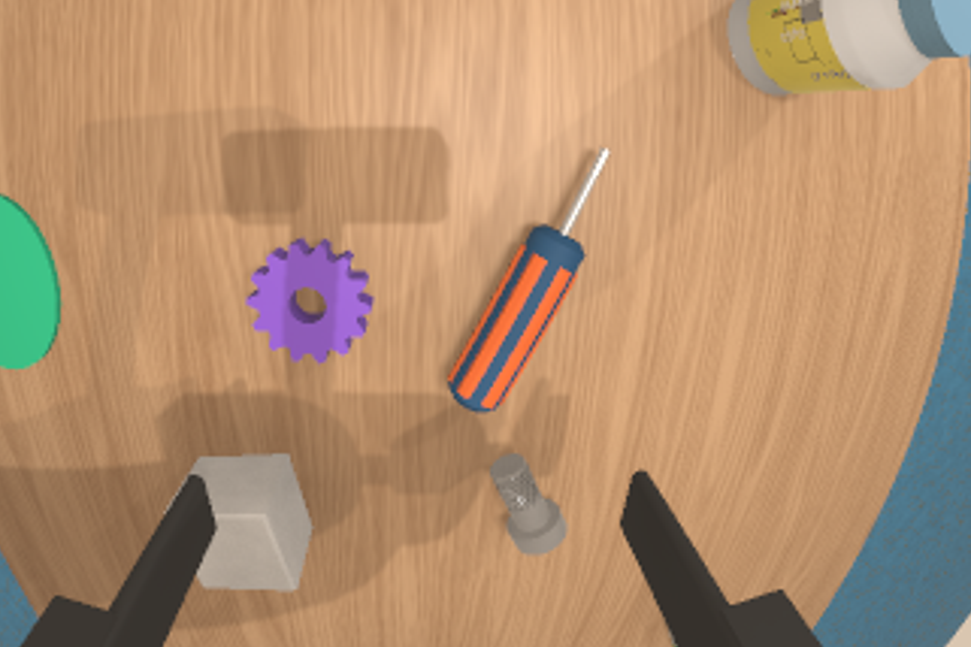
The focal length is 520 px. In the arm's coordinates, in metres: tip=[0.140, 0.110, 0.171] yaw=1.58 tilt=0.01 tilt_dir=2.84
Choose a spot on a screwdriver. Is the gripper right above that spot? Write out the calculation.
Screwdriver: at (521, 309)
Where the gripper would land: (416, 372)
Gap right in the picture: about 0.035 m
Gap up in the picture: about 0.033 m
Picture right, in the arm's axes = (cos(yaw), sin(yaw)) = (cos(1.58), sin(1.58)) = (-0.009, 1.000)
Picture up, in the arm's axes = (-sin(yaw), cos(yaw)) = (-1.000, -0.009)
Move = gap right * picture right + gap up * picture up = 0.035 * (-0.009, 1.000) + 0.033 * (-1.000, -0.009) = (-0.033, 0.035) m
New position = tip + move = (0.140, 0.110) + (-0.033, 0.035) = (0.107, 0.145) m
Distance to move = sqrt((-0.033)^2 + 0.035^2) = 0.048 m
Lined up (within 0.02 m)? 0.048 >= 0.02, so no
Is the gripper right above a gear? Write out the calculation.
Gear: at (300, 321)
Where the gripper would land: (416, 372)
Gap right in the picture: about -0.042 m
Gap up in the picture: about 0.025 m
Picture right, in the arm's axes = (cos(yaw), sin(yaw)) = (cos(1.58), sin(1.58)) = (-0.009, 1.000)
Picture up, in the arm's axes = (-sin(yaw), cos(yaw)) = (-1.000, -0.009)
Move = gap right * picture right + gap up * picture up = -0.042 * (-0.009, 1.000) + 0.025 * (-1.000, -0.009) = (-0.025, -0.042) m
New position = tip + move = (0.140, 0.110) + (-0.025, -0.042) = (0.115, 0.068) m
Distance to move = sqrt((-0.025)^2 + (-0.042)^2) = 0.049 m
Lined up (within 0.02 m)? 0.049 >= 0.02, so no
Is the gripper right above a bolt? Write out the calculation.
Bolt: at (527, 506)
Where the gripper would land: (416, 372)
Gap right in the picture: about 0.046 m
Gap up in the picture: about -0.054 m
Picture right, in the arm's axes = (cos(yaw), sin(yaw)) = (cos(1.58), sin(1.58)) = (-0.009, 1.000)
Picture up, in the arm's axes = (-sin(yaw), cos(yaw)) = (-1.000, -0.009)
Move = gap right * picture right + gap up * picture up = 0.046 * (-0.009, 1.000) + (-0.054) * (-1.000, -0.009) = (0.054, 0.046) m
New position = tip + move = (0.140, 0.110) + (0.054, 0.046) = (0.194, 0.156) m
Distance to move = sqrt(0.054^2 + 0.046^2) = 0.071 m
Lined up (within 0.02 m)? 0.071 >= 0.02, so no
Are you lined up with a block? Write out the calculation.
Block: at (252, 521)
Where the gripper would land: (416, 372)
Gap right in the picture: about -0.060 m
Gap up in the picture: about -0.042 m
Picture right, in the arm's axes = (cos(yaw), sin(yaw)) = (cos(1.58), sin(1.58)) = (-0.009, 1.000)
Picture up, in the arm's axes = (-sin(yaw), cos(yaw)) = (-1.000, -0.009)
Move = gap right * picture right + gap up * picture up = -0.060 * (-0.009, 1.000) + (-0.042) * (-1.000, -0.009) = (0.043, -0.060) m
New position = tip + move = (0.140, 0.110) + (0.043, -0.060) = (0.183, 0.050) m
Distance to move = sqrt(0.043^2 + (-0.060)^2) = 0.074 m
Lined up (within 0.02 m)? 0.074 >= 0.02, so no
